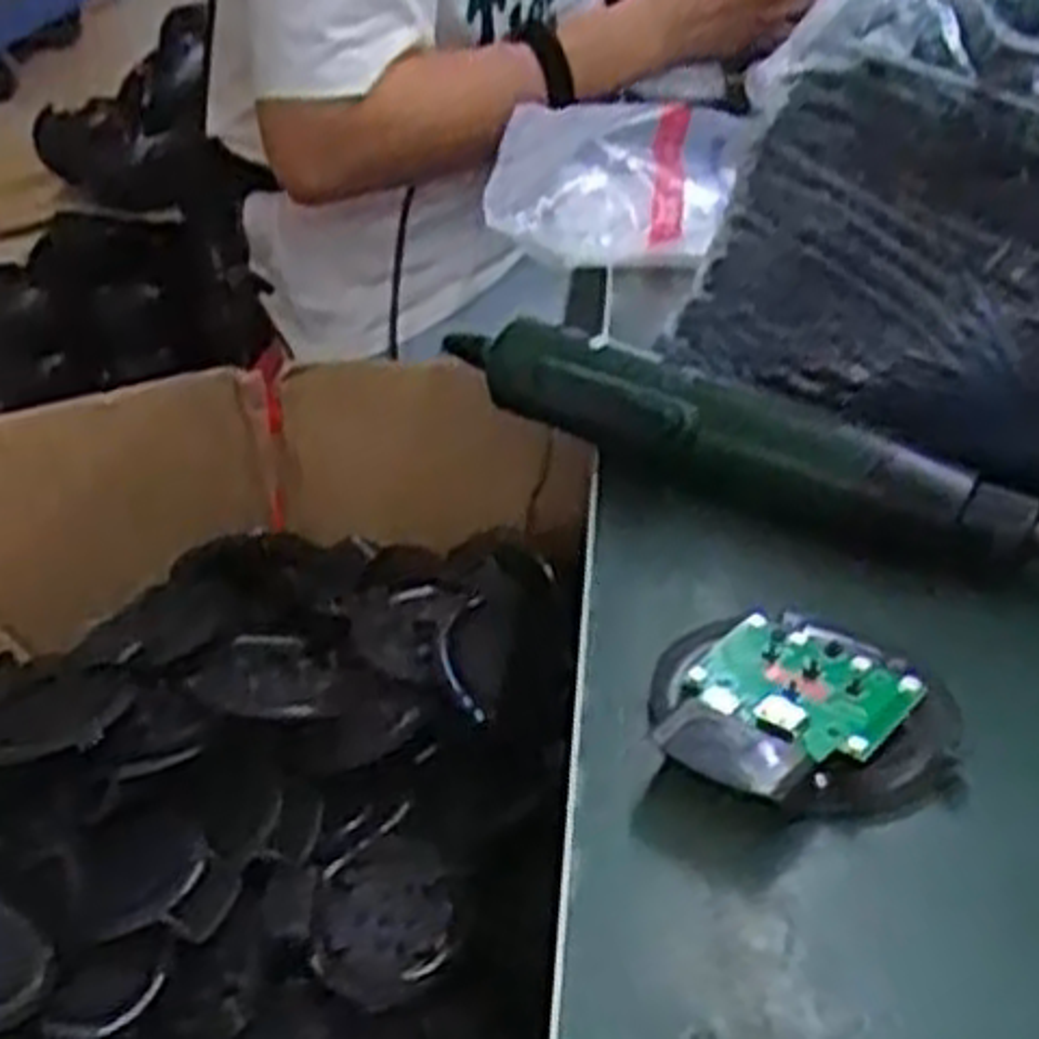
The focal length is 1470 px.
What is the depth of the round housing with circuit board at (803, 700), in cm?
44.1
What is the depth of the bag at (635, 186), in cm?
80.1
